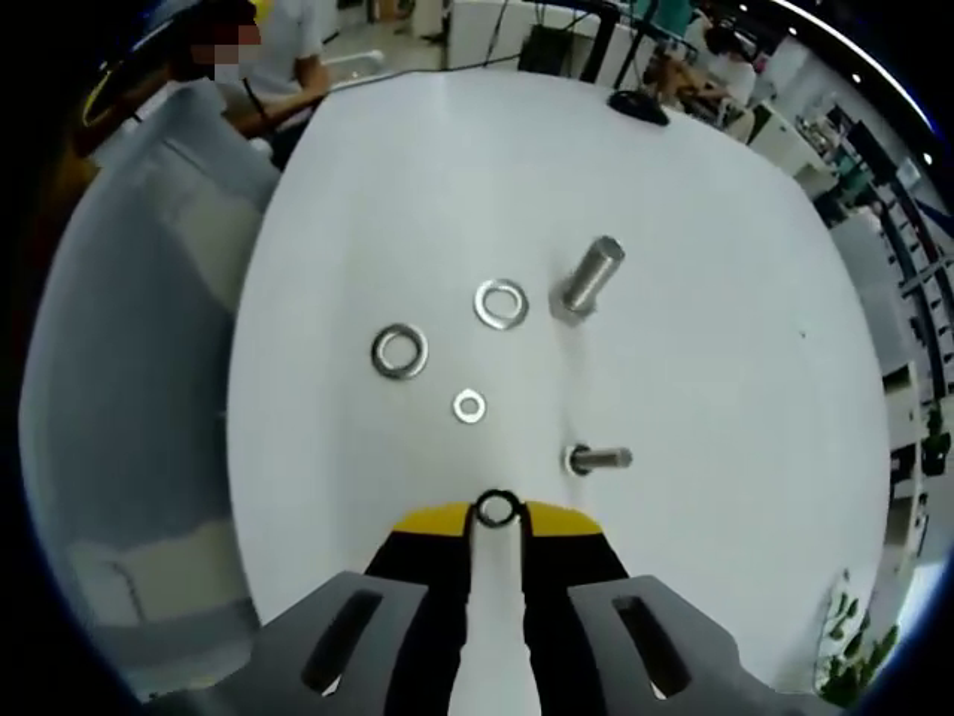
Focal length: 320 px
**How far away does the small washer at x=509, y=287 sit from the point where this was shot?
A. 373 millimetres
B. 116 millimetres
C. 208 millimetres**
C

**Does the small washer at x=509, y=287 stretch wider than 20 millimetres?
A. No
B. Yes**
B

